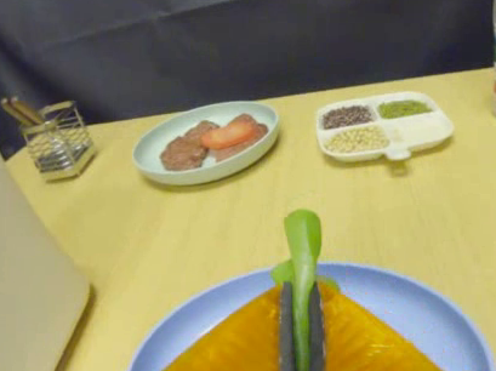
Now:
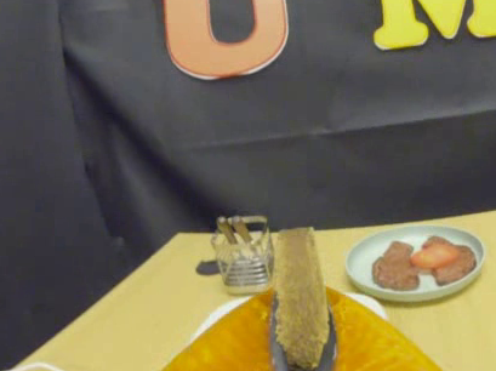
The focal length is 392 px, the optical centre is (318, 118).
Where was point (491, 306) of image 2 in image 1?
[258, 196]
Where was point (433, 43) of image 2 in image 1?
out of view
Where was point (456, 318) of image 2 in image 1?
[212, 206]
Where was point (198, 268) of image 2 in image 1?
[40, 161]
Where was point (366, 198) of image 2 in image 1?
[209, 82]
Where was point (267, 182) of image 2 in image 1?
[115, 74]
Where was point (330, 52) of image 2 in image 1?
out of view
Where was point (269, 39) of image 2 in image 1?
out of view
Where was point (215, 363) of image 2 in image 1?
on the gripper
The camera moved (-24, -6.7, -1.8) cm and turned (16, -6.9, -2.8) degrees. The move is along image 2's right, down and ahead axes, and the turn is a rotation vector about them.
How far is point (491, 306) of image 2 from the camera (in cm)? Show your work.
Match in image 1: (258, 196)
Lens distortion: too large to triangulate
Depth ≈ 39.2 cm
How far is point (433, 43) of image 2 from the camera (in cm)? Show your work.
Match in image 1: out of view, so can't triangulate
Depth ≈ 79.7 cm
